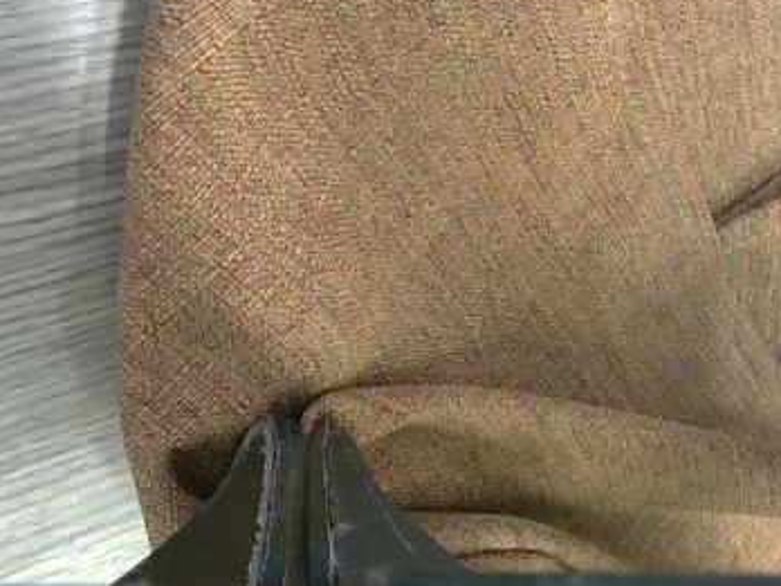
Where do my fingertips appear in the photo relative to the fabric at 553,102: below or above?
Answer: In the photo, the fingertips are below the fabric at 553,102.
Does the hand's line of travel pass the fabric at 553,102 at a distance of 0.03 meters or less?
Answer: No.
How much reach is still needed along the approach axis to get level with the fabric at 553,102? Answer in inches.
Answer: 2.3 inches ahead.
